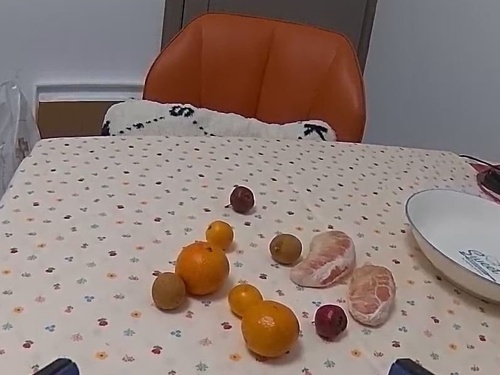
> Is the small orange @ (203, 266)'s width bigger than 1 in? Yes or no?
yes
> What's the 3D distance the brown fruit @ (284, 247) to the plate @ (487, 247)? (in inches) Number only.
10.0
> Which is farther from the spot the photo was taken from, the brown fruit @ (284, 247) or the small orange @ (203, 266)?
brown fruit
